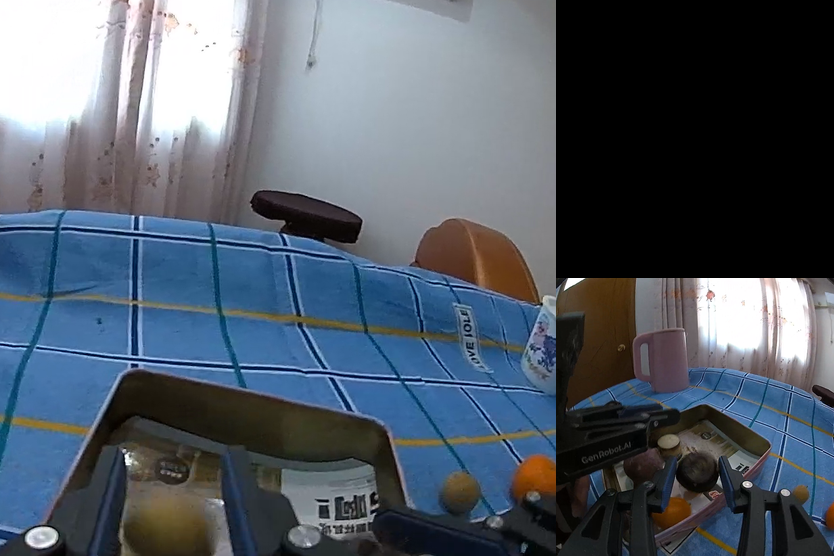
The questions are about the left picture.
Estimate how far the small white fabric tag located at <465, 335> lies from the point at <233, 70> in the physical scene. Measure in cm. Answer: 203.9 cm.
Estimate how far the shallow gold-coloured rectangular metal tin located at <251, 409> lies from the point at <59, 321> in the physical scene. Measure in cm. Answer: 18.9 cm.
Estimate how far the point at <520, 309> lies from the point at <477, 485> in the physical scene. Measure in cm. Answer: 40.5 cm.
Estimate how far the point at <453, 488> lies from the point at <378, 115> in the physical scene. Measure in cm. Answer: 247.1 cm.
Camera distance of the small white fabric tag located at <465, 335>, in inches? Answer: 18.4 in.
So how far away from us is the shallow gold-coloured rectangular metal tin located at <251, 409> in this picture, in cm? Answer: 21.0 cm.
